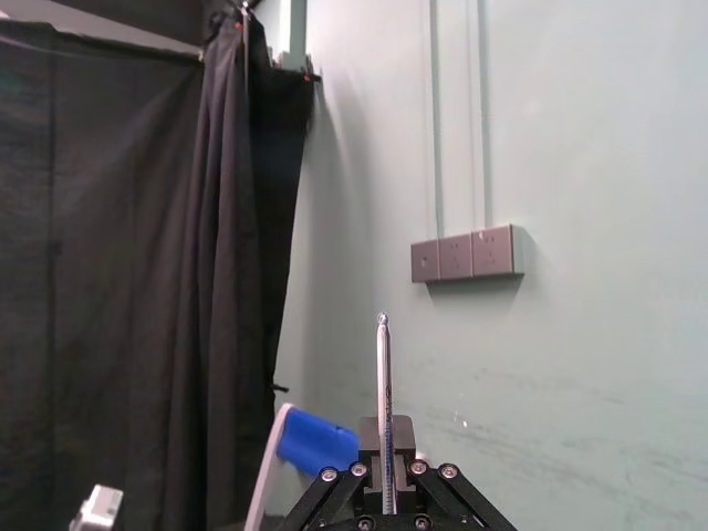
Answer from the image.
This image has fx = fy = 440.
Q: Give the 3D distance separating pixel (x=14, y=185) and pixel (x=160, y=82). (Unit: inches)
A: 18.8 in
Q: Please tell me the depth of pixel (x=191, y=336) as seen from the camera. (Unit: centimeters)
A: 108.1 cm
